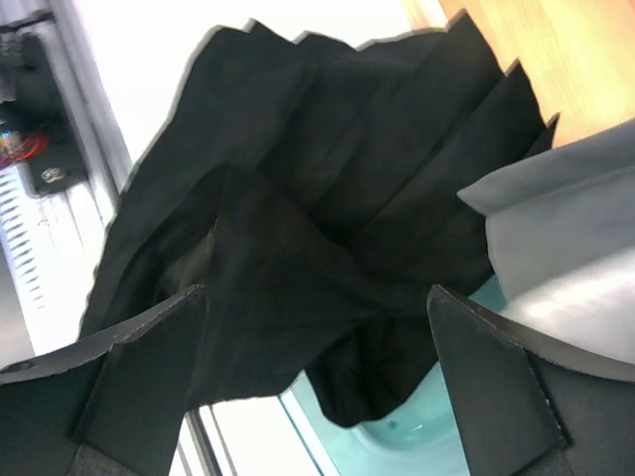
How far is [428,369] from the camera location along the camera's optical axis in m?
0.34

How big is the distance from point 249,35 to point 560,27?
33.5 centimetres

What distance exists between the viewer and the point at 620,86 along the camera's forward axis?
1.306 ft

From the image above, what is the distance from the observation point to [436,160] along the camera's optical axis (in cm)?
30.7

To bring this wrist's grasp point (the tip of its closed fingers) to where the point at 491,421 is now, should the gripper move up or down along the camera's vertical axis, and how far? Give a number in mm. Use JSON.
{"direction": "down", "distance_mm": 26}

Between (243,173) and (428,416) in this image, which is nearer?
(243,173)

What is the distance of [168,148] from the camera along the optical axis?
0.39m

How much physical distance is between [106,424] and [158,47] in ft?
1.60

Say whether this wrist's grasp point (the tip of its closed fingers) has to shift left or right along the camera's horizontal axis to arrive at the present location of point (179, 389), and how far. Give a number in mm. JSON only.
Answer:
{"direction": "left", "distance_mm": 42}

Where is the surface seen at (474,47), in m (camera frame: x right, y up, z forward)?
(0.133, 0.169, 0.333)

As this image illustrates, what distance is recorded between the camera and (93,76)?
460 mm

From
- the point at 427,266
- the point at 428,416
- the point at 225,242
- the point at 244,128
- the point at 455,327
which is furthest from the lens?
the point at 428,416

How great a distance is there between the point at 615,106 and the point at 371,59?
266 millimetres

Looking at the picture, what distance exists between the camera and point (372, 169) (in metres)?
0.31

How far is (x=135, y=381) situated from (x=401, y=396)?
0.31 meters

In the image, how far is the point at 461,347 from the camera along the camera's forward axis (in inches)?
4.57

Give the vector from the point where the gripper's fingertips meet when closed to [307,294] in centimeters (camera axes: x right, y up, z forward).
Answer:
(-0.8, -1.5, 10.8)

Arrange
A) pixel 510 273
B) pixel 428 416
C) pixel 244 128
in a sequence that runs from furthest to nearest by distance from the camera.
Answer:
pixel 428 416 → pixel 244 128 → pixel 510 273

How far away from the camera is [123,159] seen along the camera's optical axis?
443 millimetres

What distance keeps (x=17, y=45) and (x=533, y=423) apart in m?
0.62

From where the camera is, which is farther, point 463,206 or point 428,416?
point 428,416

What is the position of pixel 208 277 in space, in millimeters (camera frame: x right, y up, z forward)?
(-64, -20, 221)

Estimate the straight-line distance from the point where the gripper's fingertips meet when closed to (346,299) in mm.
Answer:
140

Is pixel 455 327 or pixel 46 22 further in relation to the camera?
pixel 46 22

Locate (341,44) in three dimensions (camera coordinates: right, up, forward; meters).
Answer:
(0.021, 0.209, 0.406)

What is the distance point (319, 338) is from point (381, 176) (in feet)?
0.45

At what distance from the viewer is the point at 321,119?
1.052 feet
